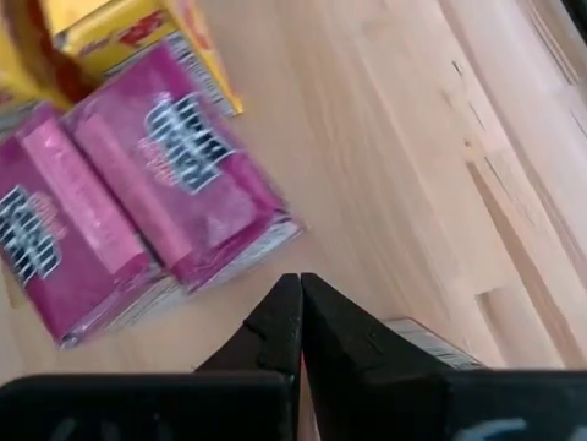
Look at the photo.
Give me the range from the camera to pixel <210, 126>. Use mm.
121 mm.
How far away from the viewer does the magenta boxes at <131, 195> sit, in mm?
119 mm.
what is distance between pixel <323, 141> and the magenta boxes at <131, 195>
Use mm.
289 mm.
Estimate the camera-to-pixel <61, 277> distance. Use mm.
117 mm.
